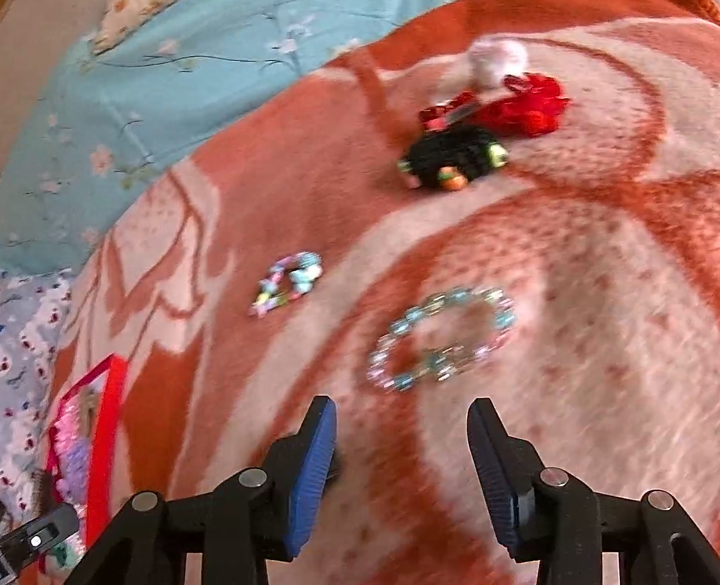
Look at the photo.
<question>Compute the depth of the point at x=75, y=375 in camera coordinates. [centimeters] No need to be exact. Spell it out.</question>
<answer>Fifty-two centimetres.</answer>
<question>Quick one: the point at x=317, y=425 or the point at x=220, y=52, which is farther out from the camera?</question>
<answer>The point at x=220, y=52.</answer>
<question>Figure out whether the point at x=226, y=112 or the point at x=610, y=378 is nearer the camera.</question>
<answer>The point at x=610, y=378.</answer>
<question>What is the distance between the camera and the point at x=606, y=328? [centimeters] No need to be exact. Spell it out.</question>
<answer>Thirteen centimetres.</answer>
